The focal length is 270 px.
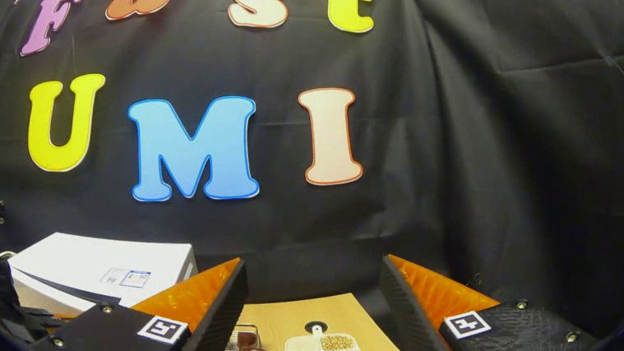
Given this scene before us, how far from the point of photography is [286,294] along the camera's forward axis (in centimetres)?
68.8

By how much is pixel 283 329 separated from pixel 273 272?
0.191m

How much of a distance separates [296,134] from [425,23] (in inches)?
26.73

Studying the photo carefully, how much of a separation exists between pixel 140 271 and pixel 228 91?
53.8 centimetres

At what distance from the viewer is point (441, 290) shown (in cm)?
10.3

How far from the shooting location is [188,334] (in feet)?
0.233

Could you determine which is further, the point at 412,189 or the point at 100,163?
the point at 412,189

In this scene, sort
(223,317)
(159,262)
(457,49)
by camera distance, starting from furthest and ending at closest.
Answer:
1. (457,49)
2. (159,262)
3. (223,317)

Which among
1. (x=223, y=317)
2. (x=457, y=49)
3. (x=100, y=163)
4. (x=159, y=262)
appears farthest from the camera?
(x=457, y=49)

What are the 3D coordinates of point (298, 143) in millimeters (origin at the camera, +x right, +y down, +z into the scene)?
(-37, -97, 701)

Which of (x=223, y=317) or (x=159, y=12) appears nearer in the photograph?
(x=223, y=317)

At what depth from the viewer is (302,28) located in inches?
27.42

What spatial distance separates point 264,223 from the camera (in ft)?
2.222

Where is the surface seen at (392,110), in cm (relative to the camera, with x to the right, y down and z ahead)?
(25.1, -22.4, 76.7)

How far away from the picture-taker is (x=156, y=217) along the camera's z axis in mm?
598

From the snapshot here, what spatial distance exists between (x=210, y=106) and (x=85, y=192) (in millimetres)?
460

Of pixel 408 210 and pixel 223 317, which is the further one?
pixel 408 210

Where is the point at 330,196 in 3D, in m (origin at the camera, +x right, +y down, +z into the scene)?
(0.052, 0.067, 0.724)

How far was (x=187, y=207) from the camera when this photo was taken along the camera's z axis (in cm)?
62.2

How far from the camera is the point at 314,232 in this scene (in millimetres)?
712

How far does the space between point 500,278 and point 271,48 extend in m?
1.038

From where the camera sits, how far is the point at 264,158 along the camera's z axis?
26.63 inches

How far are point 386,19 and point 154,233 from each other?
1.075m
